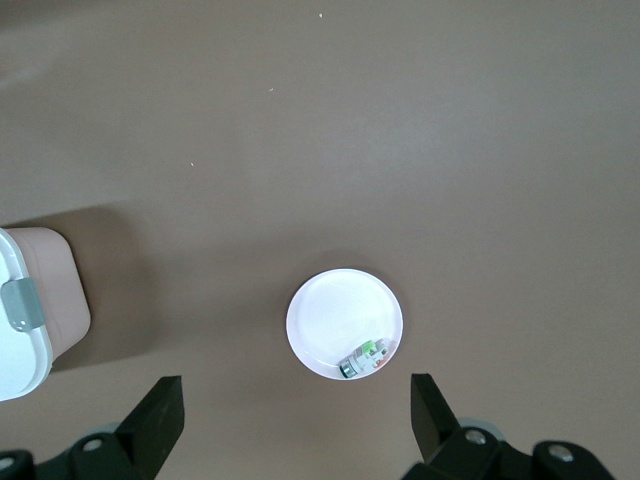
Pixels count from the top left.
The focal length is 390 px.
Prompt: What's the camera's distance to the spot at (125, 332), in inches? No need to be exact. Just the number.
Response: 25

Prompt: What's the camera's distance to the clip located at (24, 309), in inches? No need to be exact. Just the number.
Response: 19

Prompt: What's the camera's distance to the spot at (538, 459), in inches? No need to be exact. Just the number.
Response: 4

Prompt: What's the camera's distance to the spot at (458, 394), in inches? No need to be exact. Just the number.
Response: 25

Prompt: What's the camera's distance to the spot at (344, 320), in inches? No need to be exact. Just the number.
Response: 25

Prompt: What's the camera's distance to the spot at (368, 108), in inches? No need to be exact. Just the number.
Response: 23

